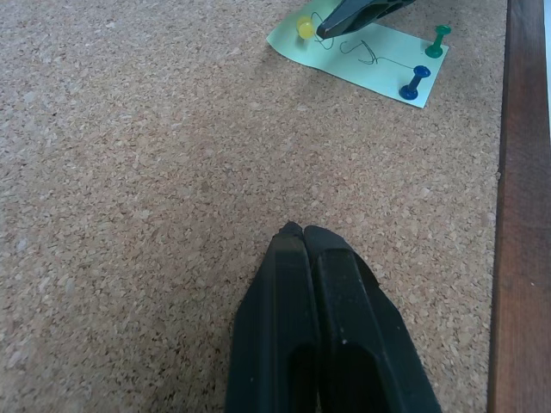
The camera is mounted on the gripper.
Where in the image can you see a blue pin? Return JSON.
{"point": [413, 82]}
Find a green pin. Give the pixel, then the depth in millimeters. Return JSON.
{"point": [438, 40], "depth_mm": 158}
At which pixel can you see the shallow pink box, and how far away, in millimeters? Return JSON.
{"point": null, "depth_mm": null}
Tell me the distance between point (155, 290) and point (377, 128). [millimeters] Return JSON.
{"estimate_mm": 101}
